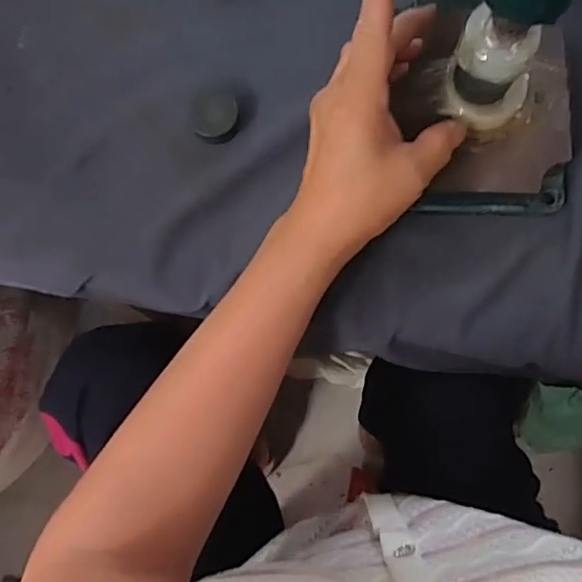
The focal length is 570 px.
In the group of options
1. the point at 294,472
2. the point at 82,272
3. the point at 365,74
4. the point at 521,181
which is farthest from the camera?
the point at 294,472

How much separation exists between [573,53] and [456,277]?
0.581ft

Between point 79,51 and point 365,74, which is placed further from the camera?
point 79,51

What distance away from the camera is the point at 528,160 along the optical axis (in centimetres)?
33.5

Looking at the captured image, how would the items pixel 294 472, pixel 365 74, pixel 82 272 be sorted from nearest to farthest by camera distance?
pixel 365 74 → pixel 82 272 → pixel 294 472

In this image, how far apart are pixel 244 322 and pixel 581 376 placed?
0.694 ft

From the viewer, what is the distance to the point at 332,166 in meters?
0.30

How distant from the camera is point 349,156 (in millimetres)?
298

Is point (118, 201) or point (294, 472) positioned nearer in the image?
point (118, 201)

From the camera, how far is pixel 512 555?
274mm

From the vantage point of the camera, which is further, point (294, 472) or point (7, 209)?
point (294, 472)

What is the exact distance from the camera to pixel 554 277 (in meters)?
0.34

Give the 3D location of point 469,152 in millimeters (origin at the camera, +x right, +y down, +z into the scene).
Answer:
(109, -84, 339)

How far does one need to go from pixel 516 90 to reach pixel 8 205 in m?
0.33

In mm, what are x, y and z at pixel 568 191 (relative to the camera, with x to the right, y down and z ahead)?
(179, -64, 356)

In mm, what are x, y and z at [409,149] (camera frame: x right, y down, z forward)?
(65, -77, 305)

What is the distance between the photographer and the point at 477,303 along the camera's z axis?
1.125 ft

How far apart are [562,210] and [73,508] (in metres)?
0.33

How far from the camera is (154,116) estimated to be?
0.39 m

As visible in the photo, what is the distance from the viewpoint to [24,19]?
0.42 metres

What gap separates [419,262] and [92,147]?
0.23 metres

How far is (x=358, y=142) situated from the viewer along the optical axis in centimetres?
29.5

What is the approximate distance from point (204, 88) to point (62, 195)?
0.388ft
